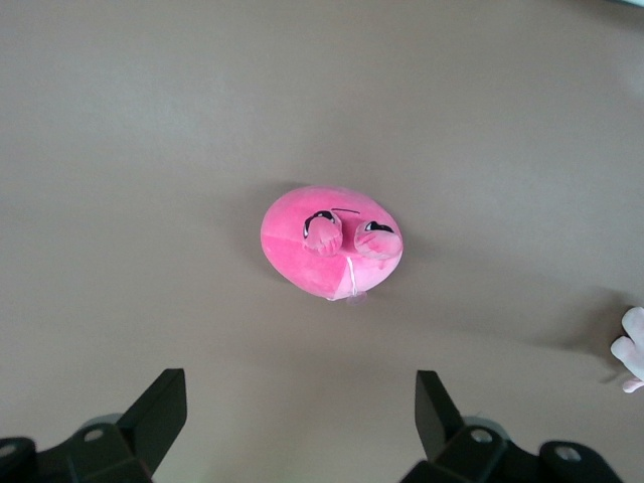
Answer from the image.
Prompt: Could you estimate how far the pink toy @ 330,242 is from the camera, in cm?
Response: The camera is separated from the pink toy @ 330,242 by 41.0 centimetres.

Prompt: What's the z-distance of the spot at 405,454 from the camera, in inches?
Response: Relative to the camera, the spot at 405,454 sits at a depth of 26.9 inches.

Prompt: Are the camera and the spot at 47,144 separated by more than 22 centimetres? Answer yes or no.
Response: Yes

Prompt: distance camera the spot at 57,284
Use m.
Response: The spot at 57,284 lies at roughly 0.586 metres from the camera.

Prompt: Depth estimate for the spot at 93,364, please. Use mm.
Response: The spot at 93,364 has a depth from the camera of 613 millimetres.

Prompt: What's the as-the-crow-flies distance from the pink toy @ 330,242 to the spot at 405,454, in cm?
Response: The segment joining the pink toy @ 330,242 and the spot at 405,454 has a length of 48.2 centimetres.

